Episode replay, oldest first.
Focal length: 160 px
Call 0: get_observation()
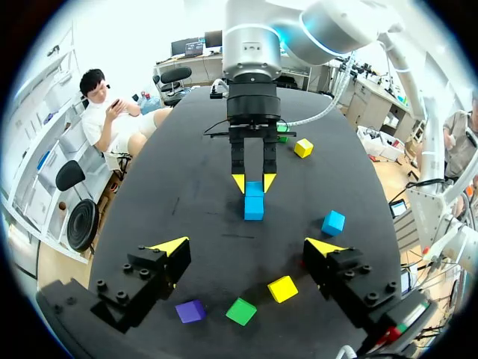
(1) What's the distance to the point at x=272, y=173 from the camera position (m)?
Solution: 0.253 metres
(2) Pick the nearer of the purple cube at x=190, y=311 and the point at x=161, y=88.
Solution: The purple cube at x=190, y=311
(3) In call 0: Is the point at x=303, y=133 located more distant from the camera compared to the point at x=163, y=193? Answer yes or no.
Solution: Yes
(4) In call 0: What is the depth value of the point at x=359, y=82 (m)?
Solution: 1.262 metres
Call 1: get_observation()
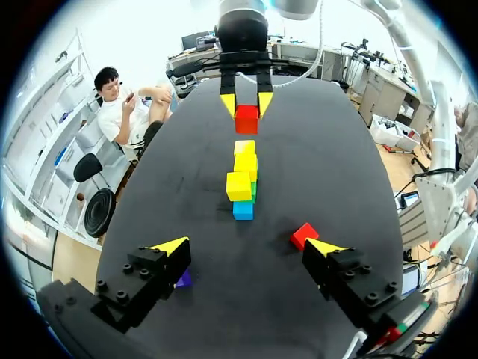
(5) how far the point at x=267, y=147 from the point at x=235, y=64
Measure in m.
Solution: 0.202 metres
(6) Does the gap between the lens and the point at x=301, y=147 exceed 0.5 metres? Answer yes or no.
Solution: No
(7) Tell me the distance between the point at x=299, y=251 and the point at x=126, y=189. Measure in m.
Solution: 0.430 metres
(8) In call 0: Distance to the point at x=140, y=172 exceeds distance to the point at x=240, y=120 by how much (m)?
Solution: 0.122 metres
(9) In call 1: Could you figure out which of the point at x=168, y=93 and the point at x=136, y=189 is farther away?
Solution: The point at x=168, y=93
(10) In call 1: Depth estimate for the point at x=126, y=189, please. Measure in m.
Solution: 0.332 metres
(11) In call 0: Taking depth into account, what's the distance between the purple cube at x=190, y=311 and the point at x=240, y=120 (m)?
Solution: 0.277 metres
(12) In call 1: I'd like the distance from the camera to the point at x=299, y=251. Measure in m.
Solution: 0.229 metres
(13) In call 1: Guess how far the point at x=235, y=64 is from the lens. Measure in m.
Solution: 0.194 metres
